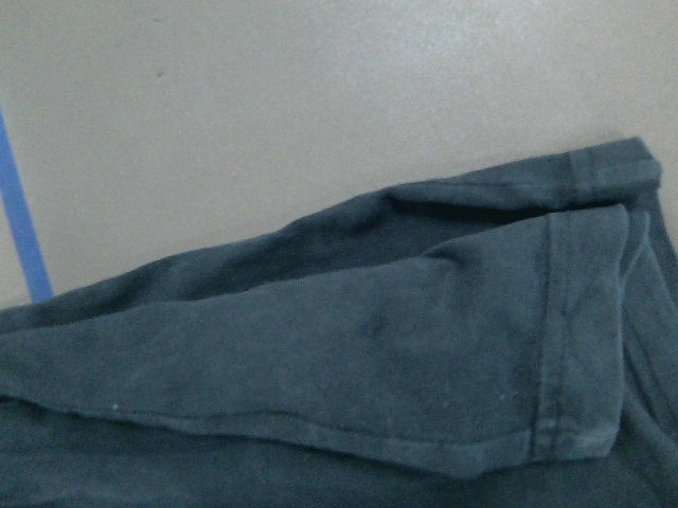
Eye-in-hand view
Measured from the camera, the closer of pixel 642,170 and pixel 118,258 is pixel 642,170.
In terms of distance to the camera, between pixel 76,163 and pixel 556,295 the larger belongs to pixel 76,163.
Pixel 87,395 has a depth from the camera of 168 mm.
